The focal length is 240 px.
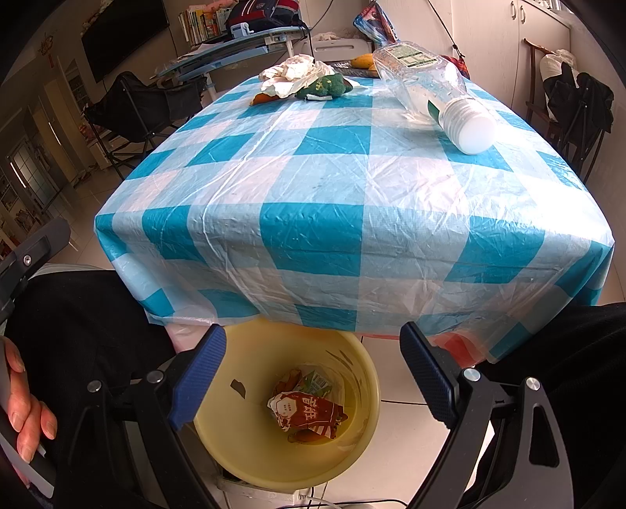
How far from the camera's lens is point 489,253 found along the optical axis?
10.7 centimetres

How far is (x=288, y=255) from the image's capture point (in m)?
0.141

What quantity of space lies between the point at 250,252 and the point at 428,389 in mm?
121

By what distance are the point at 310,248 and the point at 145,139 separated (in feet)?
3.681

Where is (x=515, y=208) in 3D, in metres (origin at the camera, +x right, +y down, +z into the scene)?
(0.116, -0.031, 0.099)

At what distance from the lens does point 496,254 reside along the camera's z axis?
4.16 inches

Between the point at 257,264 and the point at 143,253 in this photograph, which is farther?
the point at 143,253

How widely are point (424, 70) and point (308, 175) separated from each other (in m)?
0.137

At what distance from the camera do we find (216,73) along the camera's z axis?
45.94 inches

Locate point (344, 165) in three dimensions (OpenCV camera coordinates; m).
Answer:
(0.019, -0.061, 0.141)

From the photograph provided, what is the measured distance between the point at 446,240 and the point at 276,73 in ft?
0.977

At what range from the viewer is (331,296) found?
0.177m

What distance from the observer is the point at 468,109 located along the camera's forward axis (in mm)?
110

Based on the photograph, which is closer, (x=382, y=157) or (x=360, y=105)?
(x=382, y=157)

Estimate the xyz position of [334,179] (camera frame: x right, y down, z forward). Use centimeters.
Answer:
(1.2, -4.8, 13.3)

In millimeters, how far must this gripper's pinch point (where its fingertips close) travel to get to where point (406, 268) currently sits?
62

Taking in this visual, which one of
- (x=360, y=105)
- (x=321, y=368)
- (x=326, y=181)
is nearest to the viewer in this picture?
(x=326, y=181)

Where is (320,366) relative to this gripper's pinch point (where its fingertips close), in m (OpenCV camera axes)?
(0.012, 0.155, 0.289)

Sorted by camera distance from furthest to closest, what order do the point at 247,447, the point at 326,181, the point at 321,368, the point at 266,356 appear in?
the point at 321,368
the point at 266,356
the point at 247,447
the point at 326,181

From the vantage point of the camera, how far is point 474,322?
0.181 meters

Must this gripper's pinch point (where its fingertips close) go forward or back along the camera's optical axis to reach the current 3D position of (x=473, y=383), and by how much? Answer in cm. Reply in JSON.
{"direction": "back", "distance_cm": 6.8}

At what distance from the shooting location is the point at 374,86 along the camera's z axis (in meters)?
0.267

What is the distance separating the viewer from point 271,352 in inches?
14.24

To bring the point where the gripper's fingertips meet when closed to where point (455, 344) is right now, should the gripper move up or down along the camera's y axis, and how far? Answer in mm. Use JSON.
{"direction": "down", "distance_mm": 66}

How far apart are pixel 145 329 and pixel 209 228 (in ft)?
0.776

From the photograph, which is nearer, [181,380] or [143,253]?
[181,380]

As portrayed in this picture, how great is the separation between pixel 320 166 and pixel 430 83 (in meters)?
0.118
